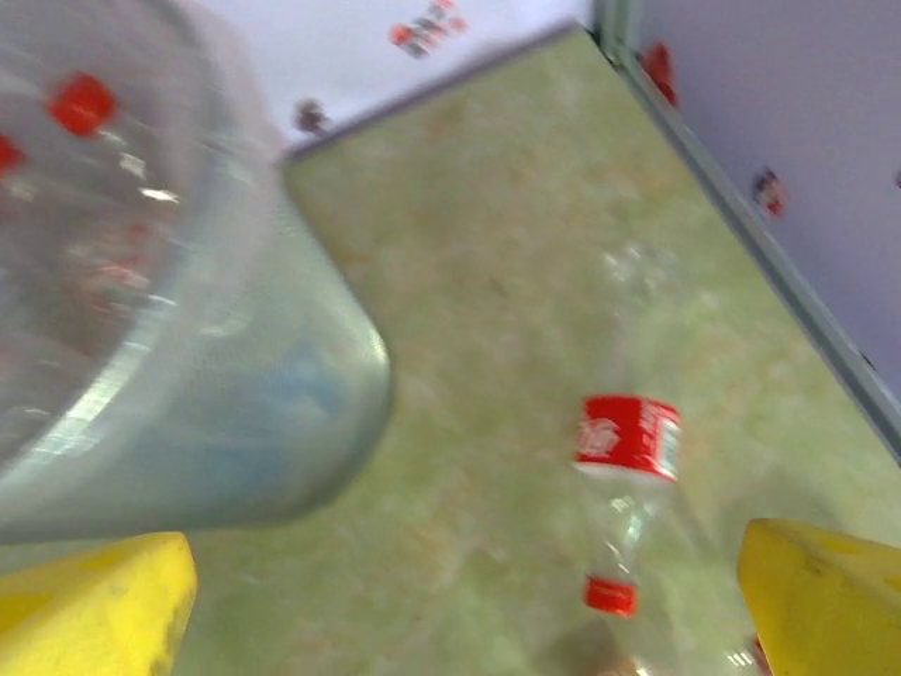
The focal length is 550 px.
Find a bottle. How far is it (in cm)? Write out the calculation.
Location: (627, 458)
Endpoints: (580, 424), (679, 438)
Size in pixels = √((679 - 580)² + (438 - 424)²) = 100 px
Actual size ≈ 6.2 cm
Depth = focal length × actual size / size in pixels = 550 × 6.2 / 100 = 34.1 cm
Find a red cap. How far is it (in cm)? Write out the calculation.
Location: (611, 597)
Endpoints: (584, 590), (637, 603)
Size in pixels = √((637 - 584)² + (603 - 590)²) = 55 px
Actual size ≈ 3.1 cm
Depth = focal length × actual size / size in pixels = 550 × 3.1 / 55 = 31.0 cm
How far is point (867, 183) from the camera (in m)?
0.354
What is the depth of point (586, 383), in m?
0.415
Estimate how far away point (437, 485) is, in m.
0.410
